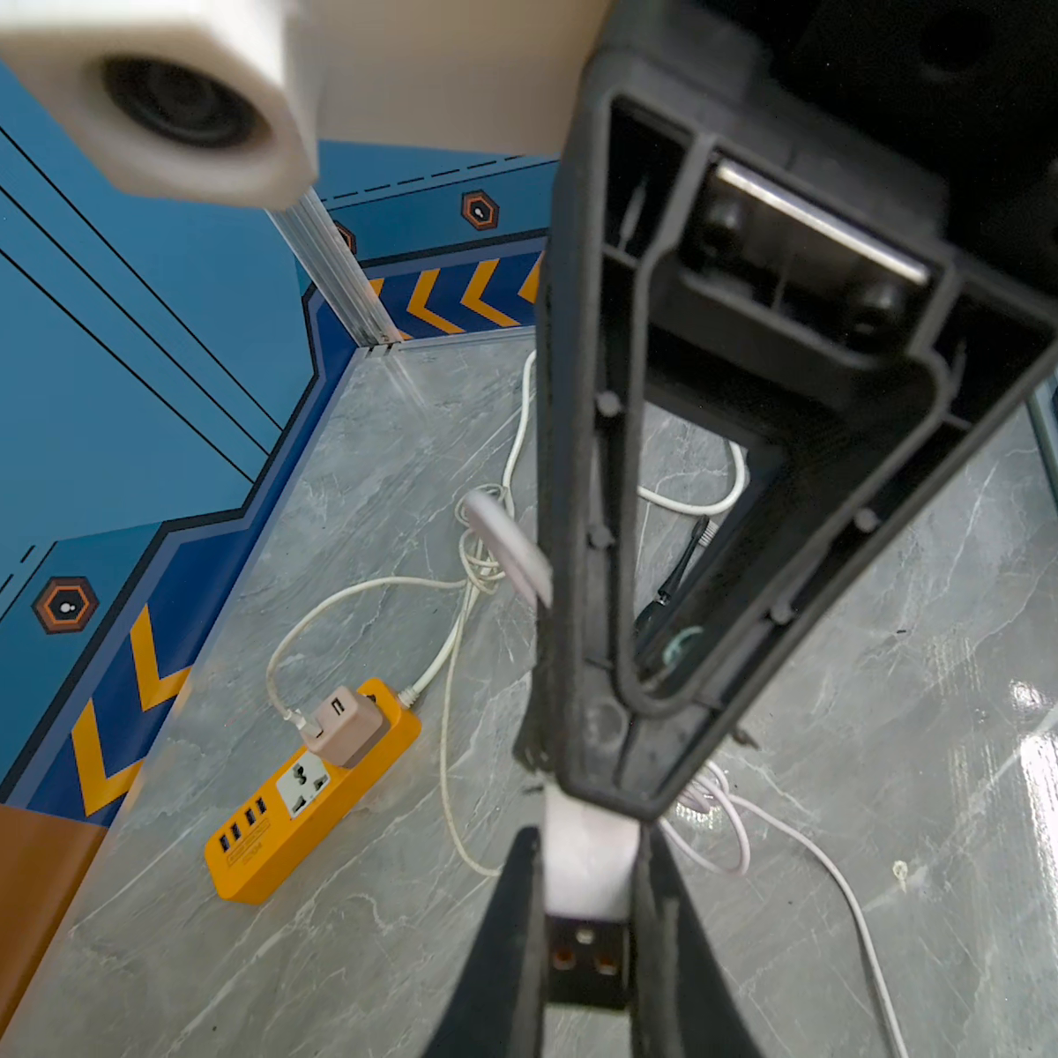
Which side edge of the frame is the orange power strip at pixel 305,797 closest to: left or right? left
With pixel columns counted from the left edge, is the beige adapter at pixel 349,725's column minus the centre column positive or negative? negative
